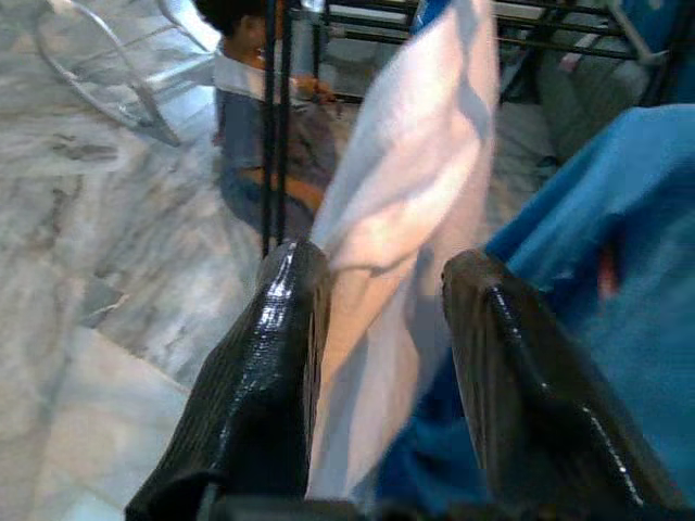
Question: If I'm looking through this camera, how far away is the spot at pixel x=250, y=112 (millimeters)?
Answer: about 894 millimeters

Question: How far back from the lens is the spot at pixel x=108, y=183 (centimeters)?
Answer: about 109.9 centimeters

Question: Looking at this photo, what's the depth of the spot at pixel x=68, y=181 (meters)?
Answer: about 1.094 meters

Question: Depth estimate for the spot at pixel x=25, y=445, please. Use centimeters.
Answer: about 75.0 centimeters

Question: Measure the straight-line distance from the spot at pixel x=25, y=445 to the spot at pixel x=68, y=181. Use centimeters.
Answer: about 62.9 centimeters

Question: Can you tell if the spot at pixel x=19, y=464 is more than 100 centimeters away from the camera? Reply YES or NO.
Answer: NO

